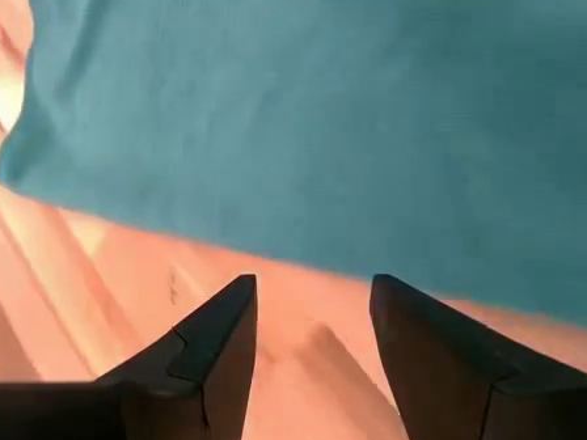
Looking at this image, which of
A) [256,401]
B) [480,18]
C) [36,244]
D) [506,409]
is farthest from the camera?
[36,244]

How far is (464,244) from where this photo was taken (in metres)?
0.140

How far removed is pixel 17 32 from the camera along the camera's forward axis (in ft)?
0.805

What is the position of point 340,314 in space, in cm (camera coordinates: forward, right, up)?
(16.3, 1.8, -3.6)

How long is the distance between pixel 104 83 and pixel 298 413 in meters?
0.183

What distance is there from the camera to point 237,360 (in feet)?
0.249

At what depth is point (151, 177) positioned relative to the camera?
202mm

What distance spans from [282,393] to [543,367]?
13.0cm

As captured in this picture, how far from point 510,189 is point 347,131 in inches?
2.25

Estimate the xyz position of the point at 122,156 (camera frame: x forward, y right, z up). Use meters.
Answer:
(0.211, -0.085, 0.032)

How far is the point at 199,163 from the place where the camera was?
0.188m

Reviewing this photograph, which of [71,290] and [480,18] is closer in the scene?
[480,18]

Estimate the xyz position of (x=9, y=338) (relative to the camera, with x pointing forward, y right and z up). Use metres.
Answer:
(0.270, -0.184, -0.077)

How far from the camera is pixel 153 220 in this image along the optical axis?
0.203m

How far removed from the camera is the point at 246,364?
0.086 meters

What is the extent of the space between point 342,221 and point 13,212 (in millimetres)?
216

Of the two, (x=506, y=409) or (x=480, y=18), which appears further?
(x=480, y=18)

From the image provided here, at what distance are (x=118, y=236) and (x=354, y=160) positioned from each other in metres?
0.130

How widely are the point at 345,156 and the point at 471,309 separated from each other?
0.068 metres

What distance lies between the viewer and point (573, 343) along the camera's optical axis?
12.8cm

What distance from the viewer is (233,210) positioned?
18.1 centimetres

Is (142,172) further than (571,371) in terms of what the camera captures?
Yes

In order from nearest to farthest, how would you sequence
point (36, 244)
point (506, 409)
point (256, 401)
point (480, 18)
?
point (506, 409) → point (480, 18) → point (256, 401) → point (36, 244)
